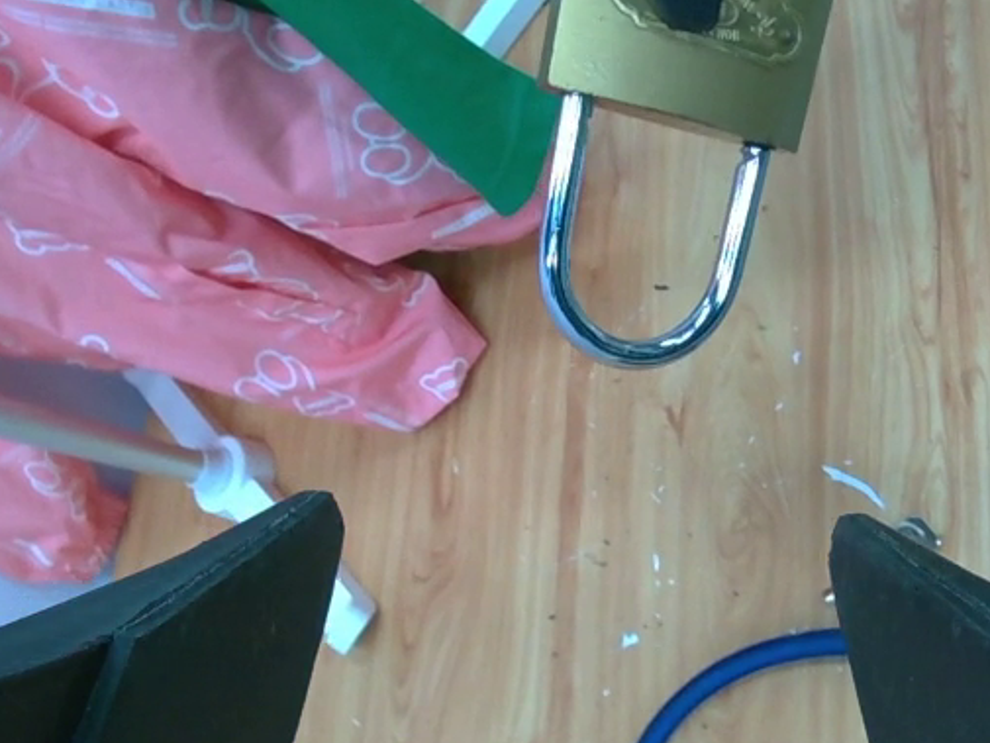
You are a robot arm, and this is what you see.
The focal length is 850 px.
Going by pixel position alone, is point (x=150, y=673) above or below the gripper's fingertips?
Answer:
In the picture, point (x=150, y=673) is below the gripper's fingertips.
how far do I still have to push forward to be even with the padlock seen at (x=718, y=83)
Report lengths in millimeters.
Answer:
Roughly 100 millimeters ahead of the tips.
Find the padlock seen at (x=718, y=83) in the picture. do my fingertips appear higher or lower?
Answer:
In the picture, the fingertips appear lower than the padlock seen at (x=718, y=83).
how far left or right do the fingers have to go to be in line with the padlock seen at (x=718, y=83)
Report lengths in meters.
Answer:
0.029 meters right, more or less.
